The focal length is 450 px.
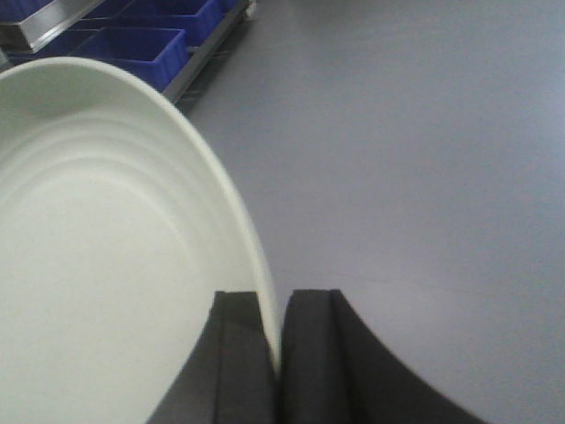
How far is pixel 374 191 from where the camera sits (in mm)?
1580

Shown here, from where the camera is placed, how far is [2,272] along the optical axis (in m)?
0.20

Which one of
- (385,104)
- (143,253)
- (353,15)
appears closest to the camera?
(143,253)

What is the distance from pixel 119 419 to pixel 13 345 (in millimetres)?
58

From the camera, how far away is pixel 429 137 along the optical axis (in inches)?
66.72

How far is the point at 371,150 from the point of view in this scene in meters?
1.75

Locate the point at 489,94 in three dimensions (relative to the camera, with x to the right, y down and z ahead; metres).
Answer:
(0.803, -0.458, 1.766)

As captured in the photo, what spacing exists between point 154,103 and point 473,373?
3.614 feet

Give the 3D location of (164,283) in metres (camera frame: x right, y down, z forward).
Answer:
(-0.047, 0.028, 0.180)

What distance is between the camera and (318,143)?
189.0 centimetres

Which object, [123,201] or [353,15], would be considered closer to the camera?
[123,201]

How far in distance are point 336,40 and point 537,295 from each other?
6.138 feet

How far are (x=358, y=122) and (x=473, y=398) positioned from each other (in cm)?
119.4

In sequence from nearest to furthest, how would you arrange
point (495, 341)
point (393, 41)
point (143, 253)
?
point (143, 253) < point (495, 341) < point (393, 41)

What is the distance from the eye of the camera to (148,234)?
0.624ft

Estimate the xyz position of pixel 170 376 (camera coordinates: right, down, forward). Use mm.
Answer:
(-40, 59, 165)

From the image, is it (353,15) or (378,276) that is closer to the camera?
(378,276)

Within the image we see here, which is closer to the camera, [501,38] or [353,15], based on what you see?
[501,38]

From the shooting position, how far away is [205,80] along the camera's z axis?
269.9cm

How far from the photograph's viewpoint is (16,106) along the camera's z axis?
0.581ft

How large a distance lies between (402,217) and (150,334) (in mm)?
1355

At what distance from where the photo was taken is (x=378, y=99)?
6.528 feet

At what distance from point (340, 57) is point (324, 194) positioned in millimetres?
1073
